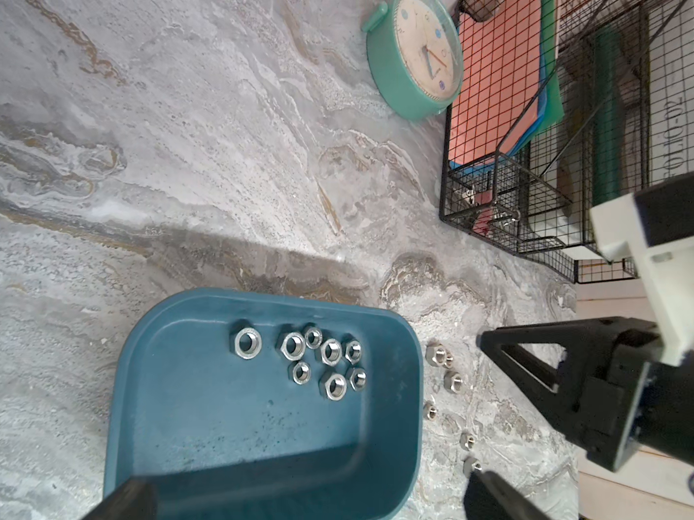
(1) Does the end effector need a leftward or rightward shift to align with the green clock near (413,43)? Tell me briefly.
Solution: My answer: right.
(2) How far do the fingertips need to slide left or right to match up with the teal storage box near (278,470)? Use inches. Round it. Tell me briefly.
Solution: Should be 1 inch left.
(3) Advance the TCP 11 inches along its approach direction: would it remain short of the teal storage box near (278,470)? Write 1 for yes and 0 for no.
Solution: 0
(4) In the picture from the camera on the wrist, what's the up/down difference between the green clock near (413,43) and the gripper's direction line? Use inches. Round it. Answer in a sentence.
Solution: Go 6 inches up.
(5) How far apart are the fingertips and the small silver hexagonal metal nut near (301,371)? Use inches. Round it. Answer in a sentence.
Solution: That's about 8 inches.
(6) Would a 30 inches advance of the TCP along its approach vector fall short of the green clock near (413,43)? Write 1 for yes and 0 for no.
Solution: 0
